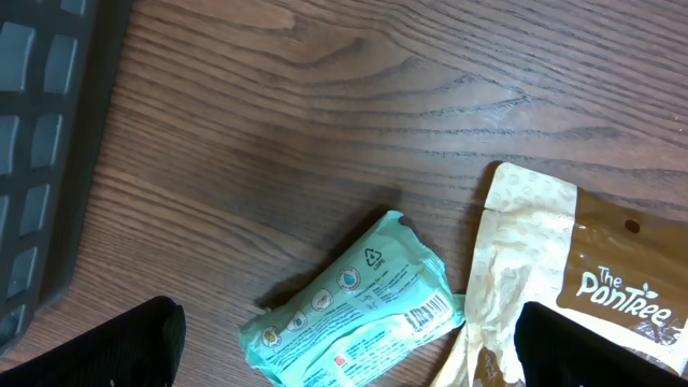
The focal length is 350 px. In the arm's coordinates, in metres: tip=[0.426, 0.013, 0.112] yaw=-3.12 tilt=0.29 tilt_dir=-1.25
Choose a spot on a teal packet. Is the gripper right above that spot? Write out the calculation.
Teal packet: at (349, 312)
Spot straight below the gripper: (361, 215)
Gap right in the picture ≈ -0.004 m
Gap up in the picture ≈ -0.049 m
Picture right, in the arm's axes = (cos(yaw), sin(yaw)) = (cos(-3.12), sin(-3.12)) = (-1.000, -0.022)
Picture up, in the arm's axes = (-sin(yaw), cos(yaw)) = (0.022, -1.000)
Move = gap right * picture right + gap up * picture up = -0.004 * (-1.000, -0.022) + (-0.049) * (0.022, -1.000) = (0.003, 0.049) m
Goal = tip + move = (0.426, 0.013) + (0.003, 0.049) = (0.429, 0.062) m
Length of the move = sqrt(0.003^2 + 0.049^2) = 0.049 m
Lined up (within 0.02 m)? 0.049 >= 0.02, so no
